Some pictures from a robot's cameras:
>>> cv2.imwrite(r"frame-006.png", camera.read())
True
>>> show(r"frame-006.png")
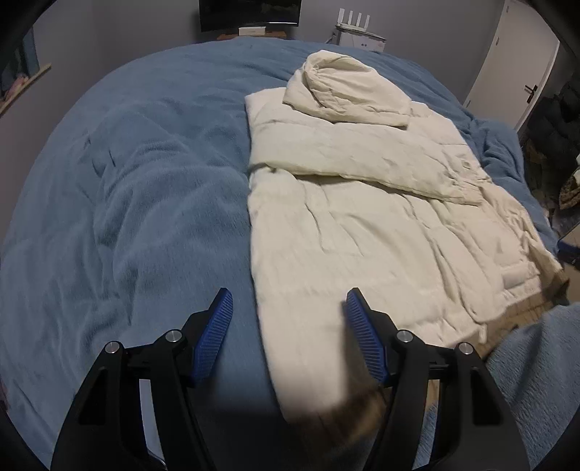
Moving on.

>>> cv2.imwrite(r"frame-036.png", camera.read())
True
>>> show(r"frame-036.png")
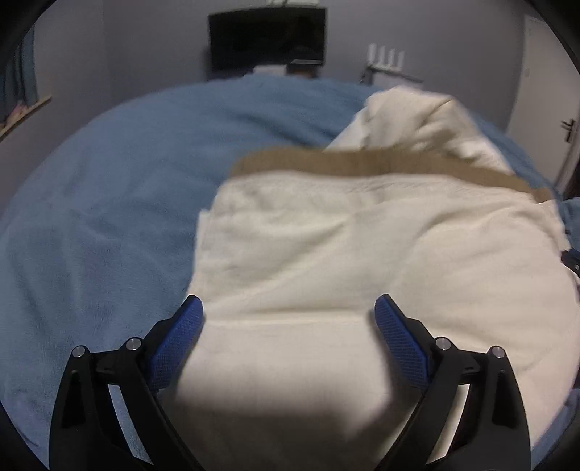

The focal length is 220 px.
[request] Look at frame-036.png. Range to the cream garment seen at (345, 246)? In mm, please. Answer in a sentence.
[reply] Measured from the camera, the cream garment seen at (345, 246) is 138 millimetres away.
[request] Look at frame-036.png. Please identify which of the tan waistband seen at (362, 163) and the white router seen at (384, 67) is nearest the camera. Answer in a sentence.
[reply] Weighing the tan waistband seen at (362, 163) against the white router seen at (384, 67) for camera distance, the nearer is the tan waistband.
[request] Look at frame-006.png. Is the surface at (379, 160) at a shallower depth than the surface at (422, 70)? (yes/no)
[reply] yes
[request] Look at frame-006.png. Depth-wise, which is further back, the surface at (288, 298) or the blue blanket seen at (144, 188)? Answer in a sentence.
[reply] Between the surface at (288, 298) and the blue blanket seen at (144, 188), the one lying at greater depth is the blue blanket seen at (144, 188).
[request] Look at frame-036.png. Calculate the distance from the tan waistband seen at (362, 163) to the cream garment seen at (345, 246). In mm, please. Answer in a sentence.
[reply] The Euclidean distance from the tan waistband seen at (362, 163) to the cream garment seen at (345, 246) measures 76 millimetres.
